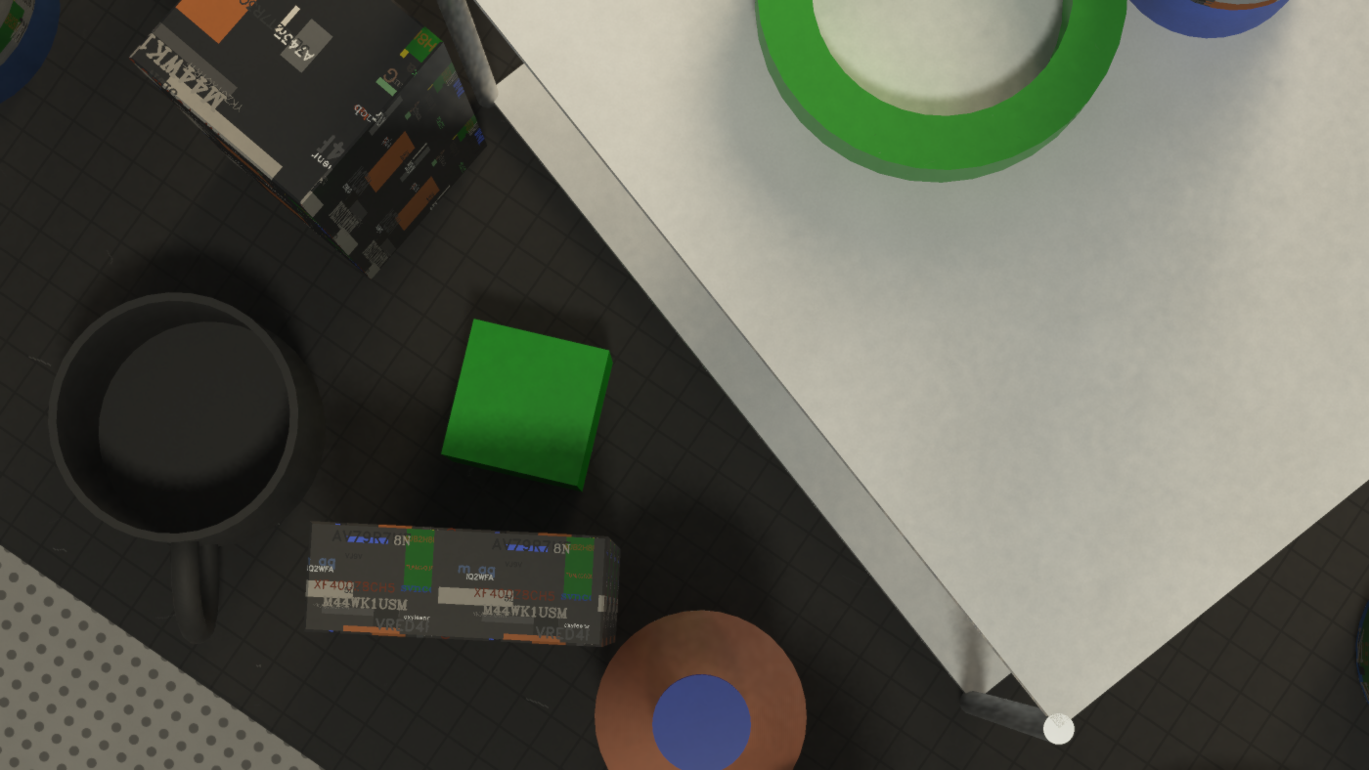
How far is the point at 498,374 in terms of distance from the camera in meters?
1.049

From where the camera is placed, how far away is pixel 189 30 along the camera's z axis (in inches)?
35.72

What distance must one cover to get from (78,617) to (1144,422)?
102.9cm

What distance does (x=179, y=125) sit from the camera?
1.109m

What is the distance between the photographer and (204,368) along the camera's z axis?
1.097m

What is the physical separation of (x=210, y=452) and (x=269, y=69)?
232mm

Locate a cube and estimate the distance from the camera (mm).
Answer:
(527, 405), 1049 mm

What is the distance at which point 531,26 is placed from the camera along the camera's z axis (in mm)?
850

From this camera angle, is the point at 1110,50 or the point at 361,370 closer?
the point at 1110,50

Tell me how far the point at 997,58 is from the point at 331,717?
1.313 ft

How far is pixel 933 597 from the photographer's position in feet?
3.562

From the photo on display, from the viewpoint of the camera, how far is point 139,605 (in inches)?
43.07

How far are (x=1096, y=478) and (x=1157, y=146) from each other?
10.1 cm

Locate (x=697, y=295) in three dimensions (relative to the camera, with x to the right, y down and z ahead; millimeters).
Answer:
(5, -34, 1095)

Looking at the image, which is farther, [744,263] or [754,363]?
[754,363]

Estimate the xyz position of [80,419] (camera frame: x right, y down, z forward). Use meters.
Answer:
(-0.225, 0.013, 1.062)

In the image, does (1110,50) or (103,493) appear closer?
(1110,50)

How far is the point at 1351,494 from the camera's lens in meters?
1.097
